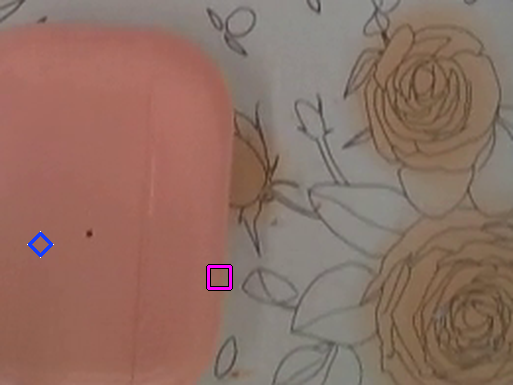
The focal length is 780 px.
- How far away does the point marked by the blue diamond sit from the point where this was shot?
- The depth is 10.9 cm.
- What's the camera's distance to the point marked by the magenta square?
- It's 12.2 cm away.
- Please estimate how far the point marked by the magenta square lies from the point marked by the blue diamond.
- I'd say 2.9 cm.
